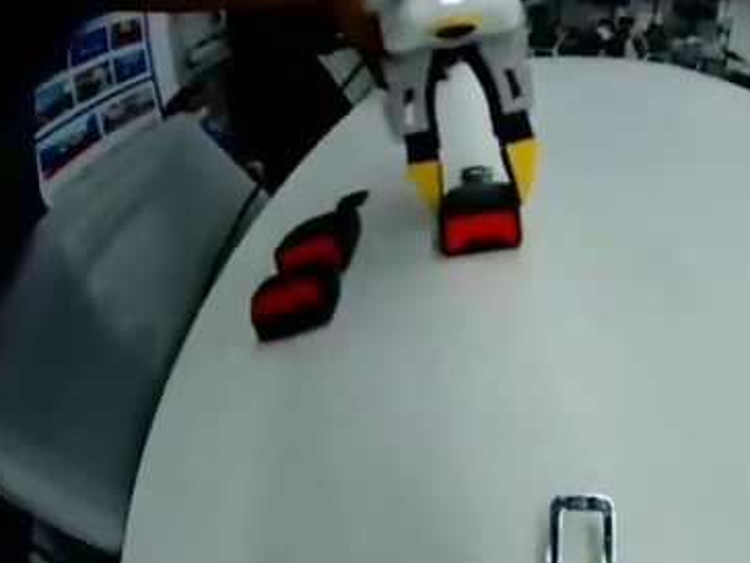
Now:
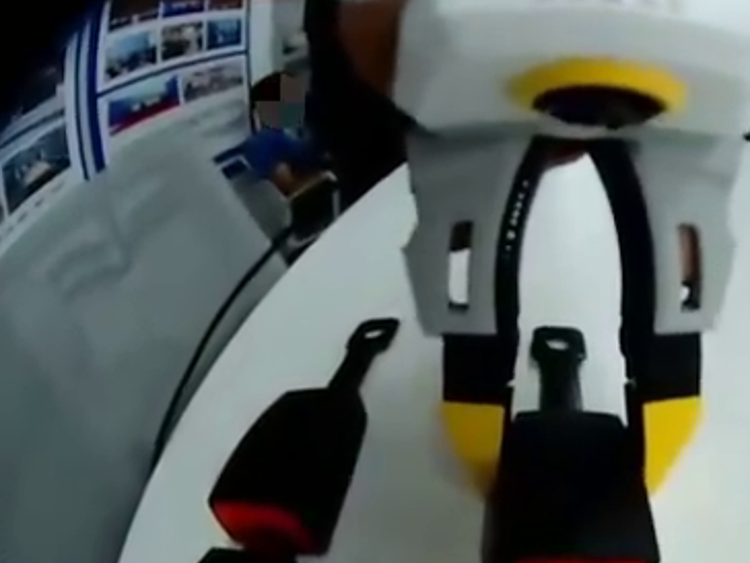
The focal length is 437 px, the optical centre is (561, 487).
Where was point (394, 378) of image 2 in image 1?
[373, 210]
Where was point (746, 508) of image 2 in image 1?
[595, 217]
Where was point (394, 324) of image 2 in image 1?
[365, 192]
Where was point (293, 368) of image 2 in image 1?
hidden
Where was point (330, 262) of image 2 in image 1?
[305, 184]
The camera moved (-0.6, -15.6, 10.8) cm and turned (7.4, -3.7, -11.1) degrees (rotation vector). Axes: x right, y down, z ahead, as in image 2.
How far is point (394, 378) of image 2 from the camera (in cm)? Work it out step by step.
Same point in image 1: (373, 210)
Lens distortion: too large to triangulate
Depth ≈ 20.9 cm
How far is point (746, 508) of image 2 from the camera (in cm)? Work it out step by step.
Same point in image 1: (595, 217)
Lens distortion: too large to triangulate
Depth ≈ 17.8 cm
